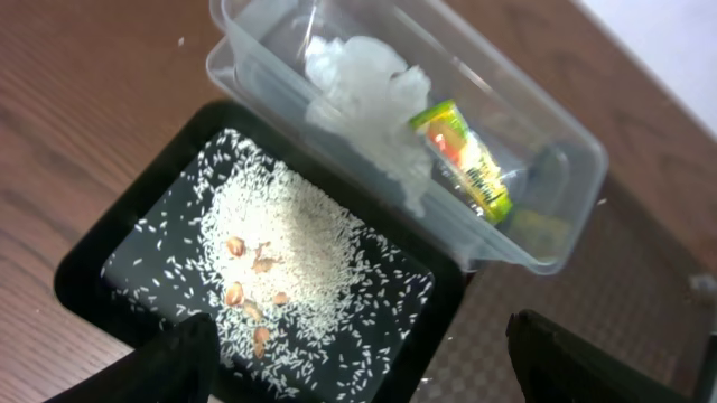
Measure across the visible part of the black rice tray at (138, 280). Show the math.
Physical size ≈ 28.4 cm
Edges: (127, 191), (422, 369)
Size in the image = √((422 - 127)² + (369 - 191)²) = 345 px
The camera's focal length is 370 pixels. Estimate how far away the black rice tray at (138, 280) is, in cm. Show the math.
Depth = focal length · physical size / size in the image = 370 · 28.4 / 345 = 30.5 cm
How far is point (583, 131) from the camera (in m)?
0.310
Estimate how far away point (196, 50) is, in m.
0.330
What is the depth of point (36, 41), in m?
0.295
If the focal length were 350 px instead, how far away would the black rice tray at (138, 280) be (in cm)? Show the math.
Depth = focal length · physical size / size in the image = 350 · 28.4 / 345 = 28.8 cm
